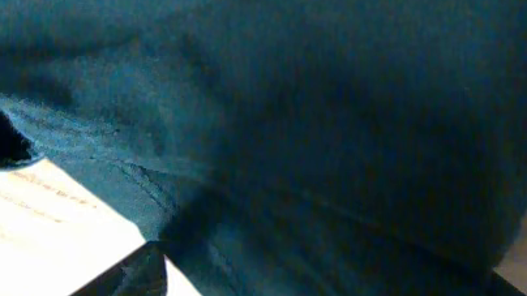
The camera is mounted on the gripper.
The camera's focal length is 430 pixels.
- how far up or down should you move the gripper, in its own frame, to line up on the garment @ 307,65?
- up by 4.4 cm
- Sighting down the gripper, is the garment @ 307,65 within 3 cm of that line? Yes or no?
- no
